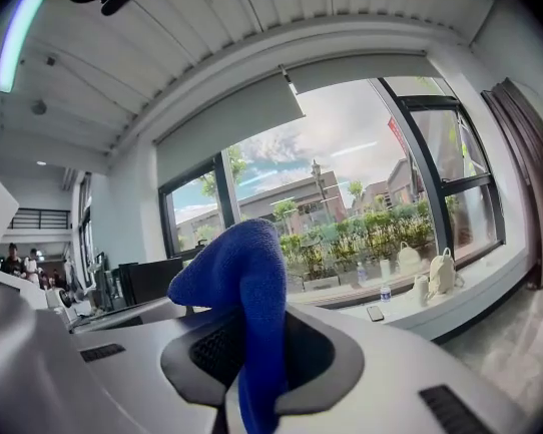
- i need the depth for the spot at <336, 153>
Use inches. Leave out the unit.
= 44.5
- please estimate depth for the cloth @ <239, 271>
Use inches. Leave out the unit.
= 3.4
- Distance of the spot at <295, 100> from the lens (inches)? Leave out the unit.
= 45.0
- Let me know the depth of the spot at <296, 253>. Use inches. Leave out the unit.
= 46.8
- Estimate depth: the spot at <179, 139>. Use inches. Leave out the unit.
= 58.6
